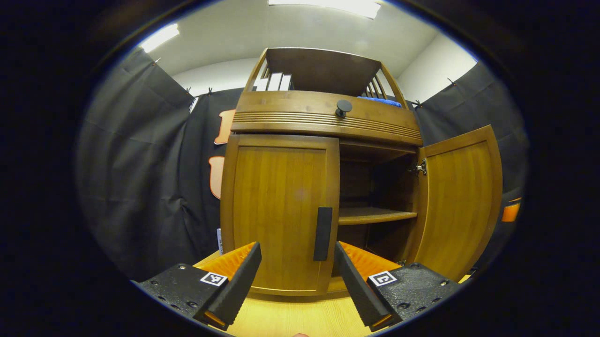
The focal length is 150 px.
**What is the Euclidean distance between the cabinet seen at 323,117 and the spot at pixel 328,127? Measure in centimetres. Return JSON.**
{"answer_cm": 3.4}

**Estimate how far from the lens the cabinet seen at 323,117 is. Measure in centimetres. Return JSON.**
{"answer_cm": 34.8}

**From the camera's viewpoint, is the spot at pixel 321,71 closer in than the spot at pixel 328,127? Return JSON.**
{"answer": false}

**I'd like the distance from the camera to the spot at pixel 321,256. Measure in centimetres. Return JSON.**
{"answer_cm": 27.2}

**How much further away from here is the spot at pixel 420,179 than the spot at pixel 302,272? Measure in centimetres. Return JSON.**
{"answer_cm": 4.4}

